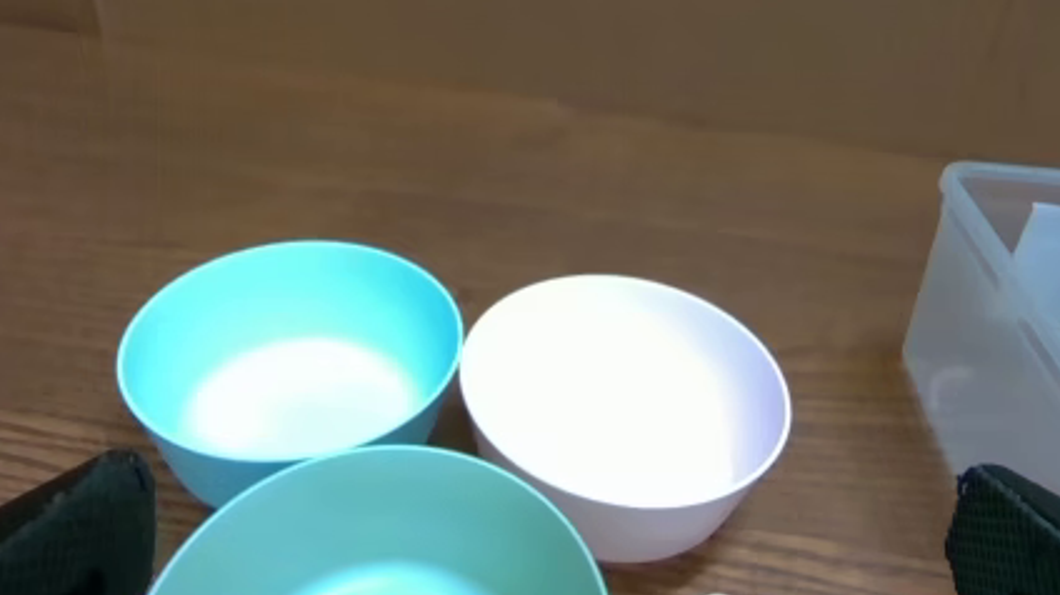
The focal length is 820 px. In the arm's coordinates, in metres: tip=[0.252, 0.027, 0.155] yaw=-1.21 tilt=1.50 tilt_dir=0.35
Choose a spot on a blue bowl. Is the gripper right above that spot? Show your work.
Blue bowl: pixel (288, 351)
Where the gripper would land: below the image
Error right in the image ≈ -0.098 m
Error up in the image ≈ 0.204 m
Image right, in the arm's axes = (cos(yaw), sin(yaw)) = (cos(-1.21), sin(-1.21)) = (0.353, -0.936)
Image up, in the arm's axes = (-sin(yaw), cos(yaw)) = (0.936, 0.353)
Move = error right × image right + error up × image up = -0.098 × (0.353, -0.936) + 0.204 × (0.936, 0.353) = (0.156, 0.164) m
Goal = tip + move = (0.252, 0.027) + (0.156, 0.164) = (0.408, 0.191) m
Distance to move = √(0.156² + 0.164²) = 0.226 m
Lined up (within 0.02 m)? 0.226 ≥ 0.02, so no
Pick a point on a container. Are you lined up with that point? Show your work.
Container: pixel (626, 401)
Where the gripper would land: below the image
Error right in the image ≈ 0.047 m
Error up in the image ≈ 0.190 m
Image right, in the arm's axes = (cos(yaw), sin(yaw)) = (cos(-1.21), sin(-1.21)) = (0.353, -0.936)
Image up, in the arm's axes = (-sin(yaw), cos(yaw)) = (0.936, 0.353)
Move = error right × image right + error up × image up = 0.047 × (0.353, -0.936) + 0.190 × (0.936, 0.353) = (0.194, 0.023) m
Goal = tip + move = (0.252, 0.027) + (0.194, 0.023) = (0.446, 0.050) m
Distance to move = √(0.194² + 0.023²) = 0.195 m
Lined up (within 0.02 m)? 0.195 ≥ 0.02, so no
